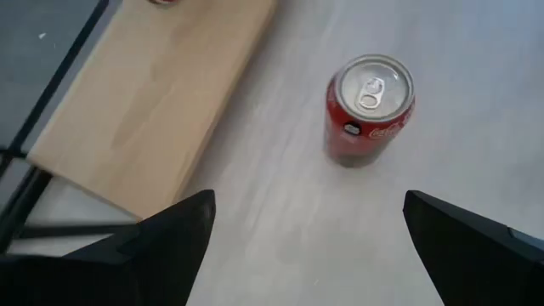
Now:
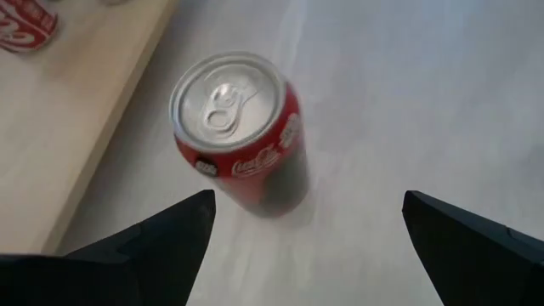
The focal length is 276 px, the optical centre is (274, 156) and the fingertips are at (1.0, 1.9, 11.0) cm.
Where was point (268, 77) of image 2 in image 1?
[404, 83]
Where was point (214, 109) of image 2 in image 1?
[367, 92]
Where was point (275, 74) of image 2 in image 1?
[409, 82]
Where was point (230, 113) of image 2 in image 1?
[377, 99]
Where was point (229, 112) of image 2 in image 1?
[377, 98]
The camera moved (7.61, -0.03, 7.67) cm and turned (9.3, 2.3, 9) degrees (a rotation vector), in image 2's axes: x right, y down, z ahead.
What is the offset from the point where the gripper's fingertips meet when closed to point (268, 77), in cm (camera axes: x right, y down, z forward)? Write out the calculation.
Same point in image 1: (404, 83)
Lens distortion: small
Corrected for the turn = (404, 83) rotated by (-9.3, -2.3, -9) degrees = (378, 113)
Parallax in x = 378 - 268 = 110 px
Pixels from centre = 378 - 274 = 104 px
Depth = (focal length · move right - pixels from centre · move ahead) / parallax = (276 · 7.61 - 104 · 7.67) / 110 = (2100.36 - 797.68) / 110 = 1302.68 / 110 = 11.8 cm
Right of the camera = (x - centre x) · depth / focal length = (268 - 274) · 11.8 / 276 = -0.3 cm
Down from the camera = (y - centre y) · depth / focal length = (77 - 156) · 11.8 / 276 = -3.4 cm
From the fingertips = (right, down, depth) - fingertips = (-0.3, -3.4, 11.8) - (1.0, 1.9, 11.0) = (-1.3, -5.3, 0.8) cm
Between the fingers? no
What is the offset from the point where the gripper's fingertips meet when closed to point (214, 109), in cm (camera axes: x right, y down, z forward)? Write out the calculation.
Same point in image 1: (367, 92)
Lens distortion: small
Corrected for the turn = (367, 92) rotated by (-9.3, -2.3, -9) degrees = (345, 126)
Parallax in x = 345 - 214 = 131 px
Pixels from centre = 345 - 274 = 71 px
Depth = (focal length · move right - pixels from centre · move ahead) / parallax = (276 · 7.61 - 71 · 7.67) / 131 = (2100.36 - 544.57) / 131 = 1555.79 / 131 = 11.9 cm
Right of the camera = (x - centre x) · depth / focal length = (214 - 274) · 11.9 / 276 = -2.6 cm
Down from the camera = (y - centre y) · depth / focal length = (109 - 156) · 11.9 / 276 = -2.0 cm
From the fingertips = (right, down, depth) - fingertips = (-2.6, -2.0, 11.9) - (1.0, 1.9, 11.0) = (-3.6, -3.9, 0.9) cm
Between the fingers? no
